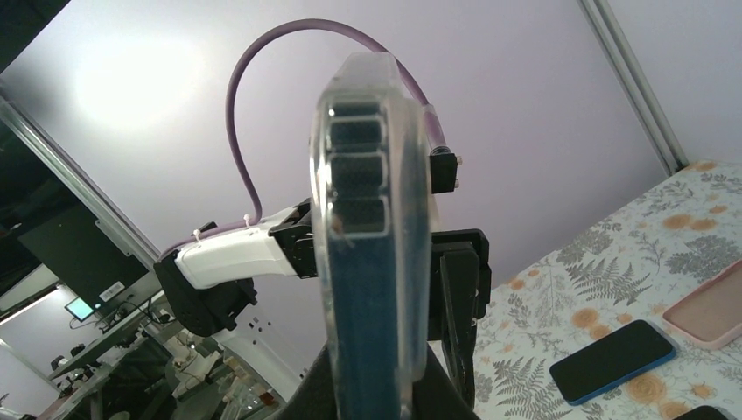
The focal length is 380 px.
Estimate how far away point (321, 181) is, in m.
0.05
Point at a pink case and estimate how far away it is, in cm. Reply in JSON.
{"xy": [704, 317], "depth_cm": 46.7}
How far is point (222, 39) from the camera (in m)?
0.70
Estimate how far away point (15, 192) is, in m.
3.51
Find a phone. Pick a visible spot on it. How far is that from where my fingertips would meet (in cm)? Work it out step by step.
Where the fingertips would meet: at (380, 347), depth ≈ 9.5 cm
Phone: at (632, 350), depth ≈ 48.6 cm
Forward = object depth - fingertip depth = 48.6 - 9.5 = 39.1 cm
Right of the fingertips ≈ 33.7 cm
Down from the fingertips ≈ 14.5 cm
Distance = √(forward² + right² + down²) = √(39.1² + 33.7² + 14.5²) = 53.6 cm
